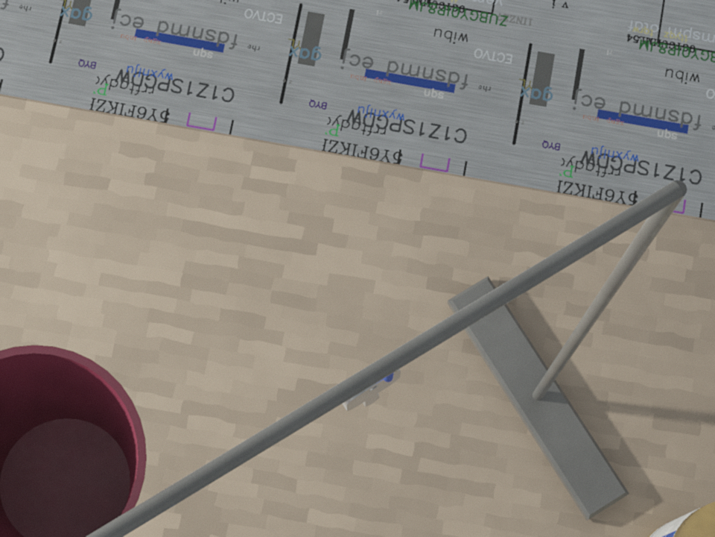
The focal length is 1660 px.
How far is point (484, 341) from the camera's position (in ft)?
3.38

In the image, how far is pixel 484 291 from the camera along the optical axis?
1039mm

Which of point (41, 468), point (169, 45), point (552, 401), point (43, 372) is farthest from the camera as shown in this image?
point (169, 45)

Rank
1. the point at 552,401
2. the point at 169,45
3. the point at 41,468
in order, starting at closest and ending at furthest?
the point at 41,468 < the point at 552,401 < the point at 169,45

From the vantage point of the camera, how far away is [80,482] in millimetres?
648

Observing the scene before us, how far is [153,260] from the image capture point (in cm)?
105.5

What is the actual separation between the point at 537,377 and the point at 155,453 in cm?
24.1

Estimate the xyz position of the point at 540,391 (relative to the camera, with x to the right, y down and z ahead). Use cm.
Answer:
(11.0, 7.4, 99.5)

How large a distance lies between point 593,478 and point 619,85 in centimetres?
91.0

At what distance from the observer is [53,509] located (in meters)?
0.65

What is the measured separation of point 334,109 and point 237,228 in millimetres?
793

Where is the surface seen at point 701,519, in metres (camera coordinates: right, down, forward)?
(0.182, 0.132, 0.875)

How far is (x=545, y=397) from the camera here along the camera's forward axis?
1.02 metres

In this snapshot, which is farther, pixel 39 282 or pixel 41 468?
pixel 39 282

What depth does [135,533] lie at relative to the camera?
101.4 centimetres

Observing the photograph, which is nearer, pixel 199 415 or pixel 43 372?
pixel 43 372

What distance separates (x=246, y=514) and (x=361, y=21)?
950mm

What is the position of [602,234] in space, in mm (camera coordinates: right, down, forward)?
(86, -12, 582)

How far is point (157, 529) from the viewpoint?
3.330 ft

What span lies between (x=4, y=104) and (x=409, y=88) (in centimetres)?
82.2

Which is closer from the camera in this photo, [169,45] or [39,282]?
[39,282]

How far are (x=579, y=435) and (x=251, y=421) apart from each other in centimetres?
20.3

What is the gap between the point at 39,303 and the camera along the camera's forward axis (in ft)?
3.44
